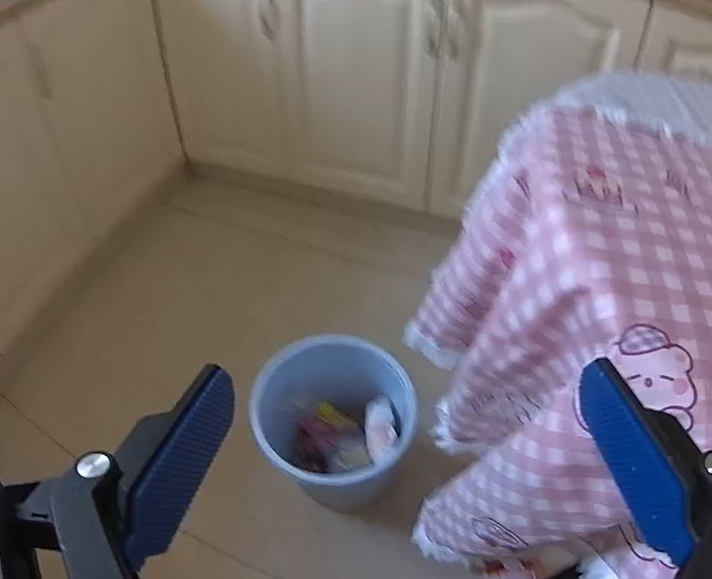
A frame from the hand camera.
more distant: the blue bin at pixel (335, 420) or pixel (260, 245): pixel (260, 245)
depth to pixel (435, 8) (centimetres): 79.7
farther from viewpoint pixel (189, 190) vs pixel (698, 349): pixel (189, 190)
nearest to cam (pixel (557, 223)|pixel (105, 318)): pixel (557, 223)
